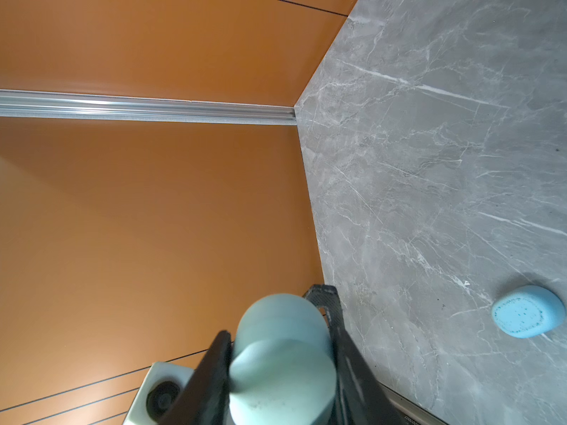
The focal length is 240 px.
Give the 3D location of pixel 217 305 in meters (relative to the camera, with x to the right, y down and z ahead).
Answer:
(-0.176, 0.231, 0.642)

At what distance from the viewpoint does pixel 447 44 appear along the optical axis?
1.027 ft

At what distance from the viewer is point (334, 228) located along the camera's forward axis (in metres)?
0.610

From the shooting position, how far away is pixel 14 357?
49.8cm

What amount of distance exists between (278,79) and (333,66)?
0.181 meters

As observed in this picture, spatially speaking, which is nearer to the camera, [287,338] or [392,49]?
[287,338]

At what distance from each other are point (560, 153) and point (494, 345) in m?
0.218

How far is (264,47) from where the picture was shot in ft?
1.847

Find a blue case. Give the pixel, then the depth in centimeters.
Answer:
(528,312), 24.2 centimeters

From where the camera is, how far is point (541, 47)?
0.759 feet

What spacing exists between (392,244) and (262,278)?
0.385m

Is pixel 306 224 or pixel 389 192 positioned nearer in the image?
pixel 389 192

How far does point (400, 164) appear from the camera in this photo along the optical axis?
402mm

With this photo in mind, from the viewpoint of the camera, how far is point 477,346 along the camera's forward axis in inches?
12.46

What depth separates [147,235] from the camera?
0.617 meters

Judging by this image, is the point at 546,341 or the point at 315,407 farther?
the point at 546,341

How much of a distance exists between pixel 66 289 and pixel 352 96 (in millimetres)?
750

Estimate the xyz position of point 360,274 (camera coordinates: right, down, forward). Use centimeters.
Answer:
(16.9, 12.7, 52.9)
